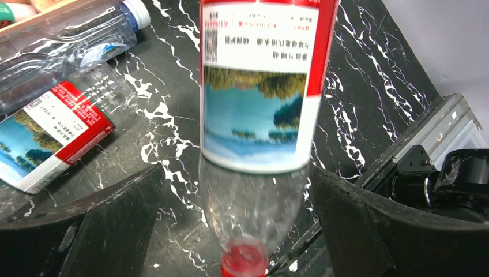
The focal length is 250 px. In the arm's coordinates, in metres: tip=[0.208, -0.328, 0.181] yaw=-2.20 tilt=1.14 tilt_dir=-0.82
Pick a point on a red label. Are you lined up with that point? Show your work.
Red label: at (67, 92)
Going straight down, the gripper lands at: (236, 172)
Offset right in the image ≈ -0.119 m
Offset up in the image ≈ 0.074 m
Image right, in the arm's axes = (cos(yaw), sin(yaw)) = (cos(-2.20), sin(-2.20)) = (-0.589, -0.808)
Image up, in the arm's axes = (-sin(yaw), cos(yaw)) = (0.808, -0.589)
Move = offset right * image right + offset up * image up = -0.119 * (-0.589, -0.808) + 0.074 * (0.808, -0.589) = (0.130, 0.053) m
Goal = tip + move = (0.208, -0.328) + (0.130, 0.053) = (0.338, -0.275) m
Distance to move = sqrt(0.130^2 + 0.053^2) = 0.140 m
Lined up (within 0.02 m)? 0.140 >= 0.02, so no
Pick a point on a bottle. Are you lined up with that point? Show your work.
Bottle: at (53, 130)
Going straight down, the gripper lands at: (236, 172)
Offset right in the image ≈ -0.125 m
Offset up in the image ≈ 0.040 m
Image right, in the arm's axes = (cos(yaw), sin(yaw)) = (cos(-2.20), sin(-2.20)) = (-0.589, -0.808)
Image up, in the arm's axes = (-sin(yaw), cos(yaw)) = (0.808, -0.589)
Move = offset right * image right + offset up * image up = -0.125 * (-0.589, -0.808) + 0.040 * (0.808, -0.589) = (0.106, 0.077) m
Goal = tip + move = (0.208, -0.328) + (0.106, 0.077) = (0.314, -0.251) m
Distance to move = sqrt(0.106^2 + 0.077^2) = 0.131 m
Lined up (within 0.02 m)? 0.131 >= 0.02, so no
